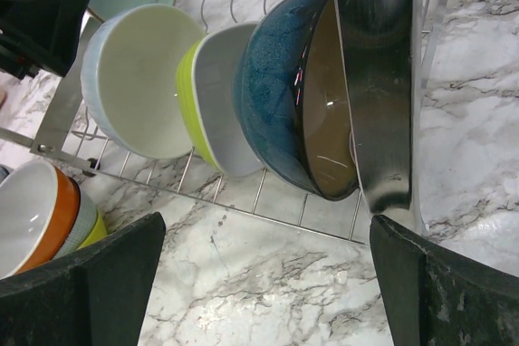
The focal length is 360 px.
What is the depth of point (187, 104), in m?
0.219
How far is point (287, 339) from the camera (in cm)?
27.6
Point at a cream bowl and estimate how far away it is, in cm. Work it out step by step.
Position in the image: (133, 54)
Edges: (131, 150), (148, 5)
Size in the image = √((148 - 131)² + (150 - 5)²) = 146 px
Physical size ≈ 10.9 cm
Depth = focal length × physical size / size in the image = 360 × 10.9 / 146 = 26.9 cm
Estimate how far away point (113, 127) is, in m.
0.256
